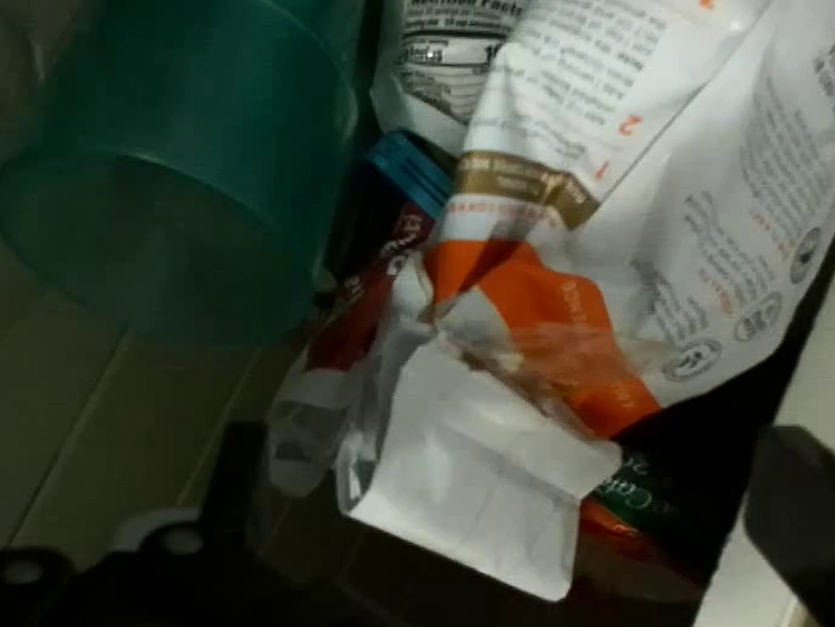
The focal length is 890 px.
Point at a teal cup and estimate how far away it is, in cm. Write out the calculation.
Position in the image: (165, 190)
Opposite edges: (64, 58), (334, 209)
Apparent size = √((334 - 64)² + (209 - 58)²) = 309 px
Physical size ≈ 7.6 cm
Depth = focal length · physical size / apparent size = 890 · 7.6 / 309 = 21.9 cm
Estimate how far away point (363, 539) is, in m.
0.607
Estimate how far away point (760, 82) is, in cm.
19.4
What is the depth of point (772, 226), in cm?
21.4
